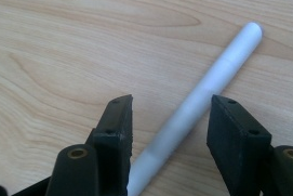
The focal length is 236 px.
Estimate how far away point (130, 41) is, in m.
0.153
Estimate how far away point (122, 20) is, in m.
0.159
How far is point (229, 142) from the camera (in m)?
0.081
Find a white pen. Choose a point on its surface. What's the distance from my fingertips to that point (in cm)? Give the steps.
Where the fingertips would meet: at (166, 118), depth ≈ 11.2 cm
White pen: at (200, 96), depth ≈ 12.1 cm
Forward = object depth − fingertip depth = 12.1 − 11.2 = 0.9 cm
Right of the fingertips ≈ 1.8 cm
Down from the fingertips ≈ -1.1 cm
Straight-line distance = √(forward² + right² + down²) = √(0.9² + 1.8² + (-1.1)²) = 2.3 cm
